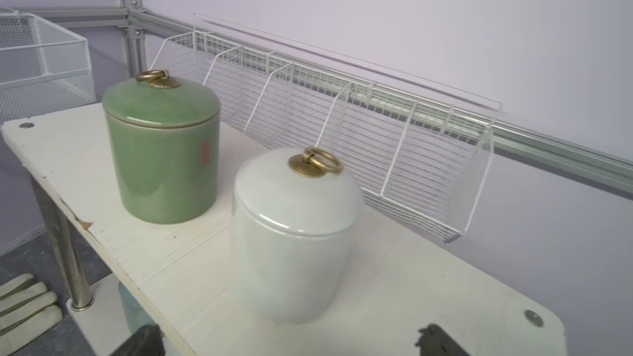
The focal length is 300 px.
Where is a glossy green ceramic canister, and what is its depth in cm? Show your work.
Position in the image: (161, 110)
Edges: (113, 156), (218, 135)
Size in the image = √((218 − 113)² + (156 − 135)²) = 107 px
True size ≈ 7.4 cm
Depth = focal length × true size ÷ size in the image = 300 × 7.4 ÷ 107 = 20.7 cm
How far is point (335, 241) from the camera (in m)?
0.154
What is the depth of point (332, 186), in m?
0.163
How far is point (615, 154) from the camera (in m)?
0.378
